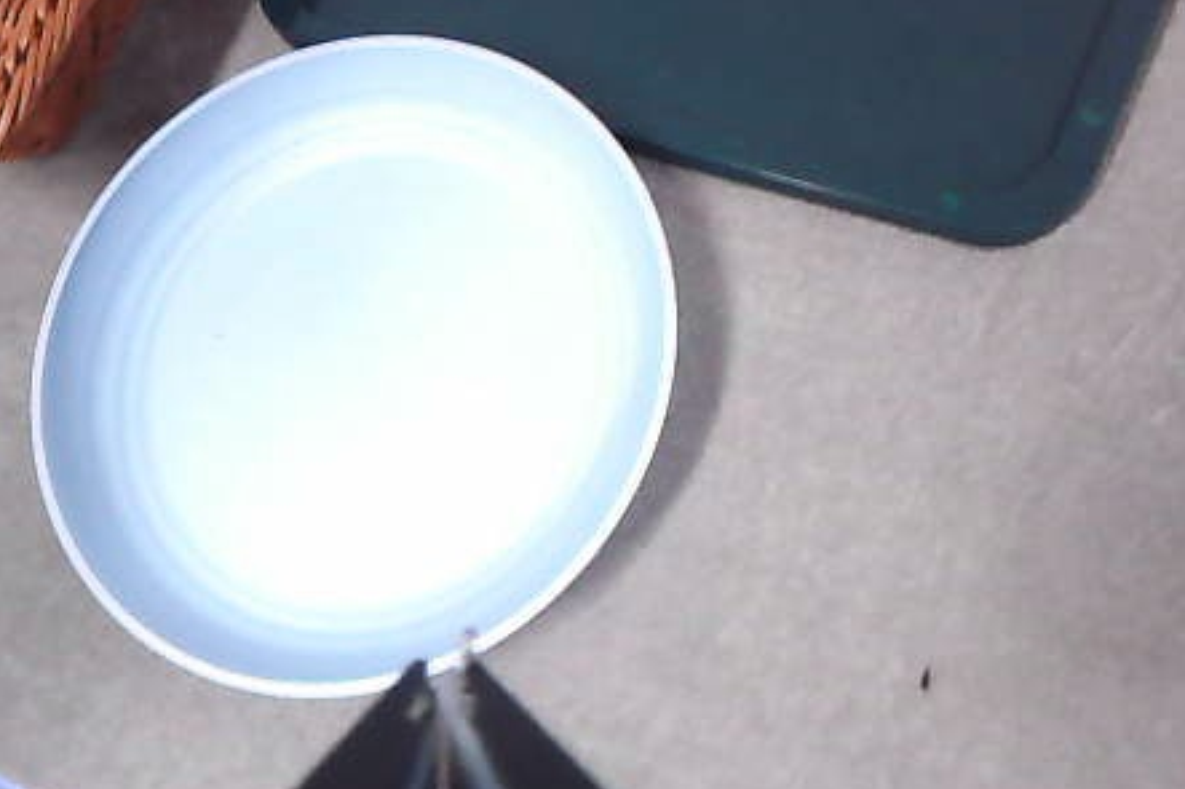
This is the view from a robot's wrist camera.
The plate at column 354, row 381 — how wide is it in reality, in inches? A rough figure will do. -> About 8 inches
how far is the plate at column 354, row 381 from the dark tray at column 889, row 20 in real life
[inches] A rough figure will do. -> About 7 inches
